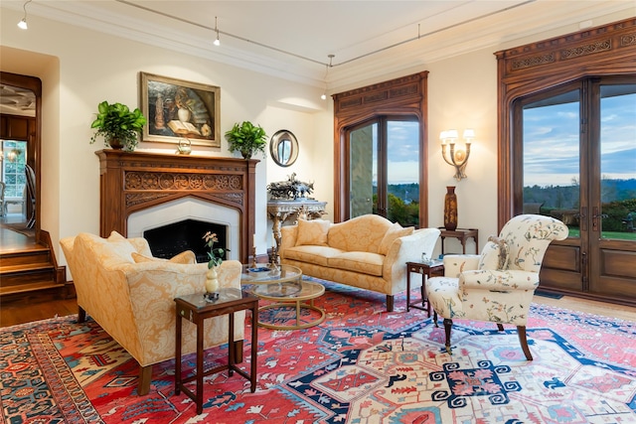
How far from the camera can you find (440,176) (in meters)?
5.82

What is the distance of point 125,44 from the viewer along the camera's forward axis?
5.07 metres

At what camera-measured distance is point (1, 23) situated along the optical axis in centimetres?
422

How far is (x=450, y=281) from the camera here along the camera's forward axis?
3.36m

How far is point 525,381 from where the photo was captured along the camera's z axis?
101 inches

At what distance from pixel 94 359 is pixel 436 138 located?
201 inches

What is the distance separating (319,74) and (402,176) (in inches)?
98.6

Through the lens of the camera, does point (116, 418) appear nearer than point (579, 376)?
Yes

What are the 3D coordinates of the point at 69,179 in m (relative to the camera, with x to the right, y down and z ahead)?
(-3.02, -0.40, 4.66)

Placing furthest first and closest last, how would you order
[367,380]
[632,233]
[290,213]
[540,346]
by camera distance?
[290,213] → [632,233] → [540,346] → [367,380]

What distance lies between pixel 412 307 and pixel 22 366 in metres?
3.41

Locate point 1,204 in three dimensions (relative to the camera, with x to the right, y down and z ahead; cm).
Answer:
(-909, -23, 1105)

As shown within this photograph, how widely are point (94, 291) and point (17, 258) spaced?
9.33 feet

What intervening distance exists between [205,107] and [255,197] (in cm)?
160

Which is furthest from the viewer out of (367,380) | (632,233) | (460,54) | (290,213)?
(290,213)

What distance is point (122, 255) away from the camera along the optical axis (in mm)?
2877

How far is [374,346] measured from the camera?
3.16 metres

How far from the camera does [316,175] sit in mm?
7727

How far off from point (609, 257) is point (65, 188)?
6497mm

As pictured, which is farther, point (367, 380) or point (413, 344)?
point (413, 344)

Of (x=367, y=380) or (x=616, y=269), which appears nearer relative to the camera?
(x=367, y=380)

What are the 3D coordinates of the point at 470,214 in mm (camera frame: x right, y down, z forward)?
(2180, 43, 5496)

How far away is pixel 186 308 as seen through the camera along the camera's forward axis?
2.28 m
